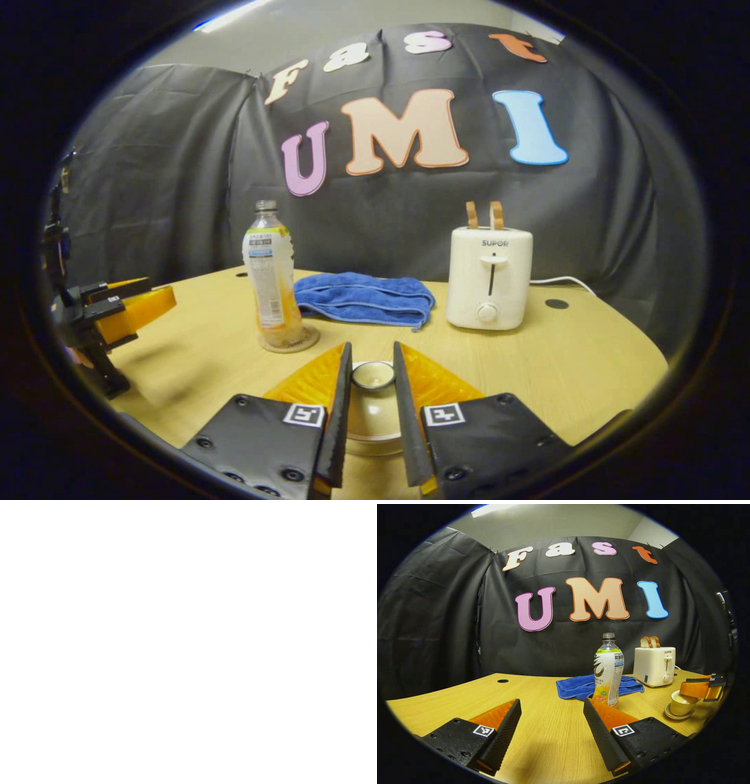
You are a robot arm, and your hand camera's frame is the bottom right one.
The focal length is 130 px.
(1) Work out how far the spot at (561,664) is from the camera's viewpoint. Use a full sentence.
Solution: The distance between the lens and the spot at (561,664) is 67.4cm.
(2) Work out how far the spot at (563,700) is from the camera's viewpoint. Use a full sentence.
Solution: The distance between the lens and the spot at (563,700) is 33.6cm.
(3) Work out how far the spot at (456,676) is from the camera's viewpoint. Use a full sentence.
Solution: The distance between the lens and the spot at (456,676) is 49.4cm.
(4) Work out how far the spot at (485,619) is from the camera's viewpoint. Use a full sentence.
Solution: The distance between the lens and the spot at (485,619) is 68.7cm.
(5) Work out how far the spot at (505,736) is from the camera's viewpoint. Use a full sentence.
Solution: The distance between the lens and the spot at (505,736) is 6.8cm.
(6) Work out how far the spot at (500,574) is from the camera's viewpoint. Use a full sentence.
Solution: The distance between the lens and the spot at (500,574) is 72.7cm.
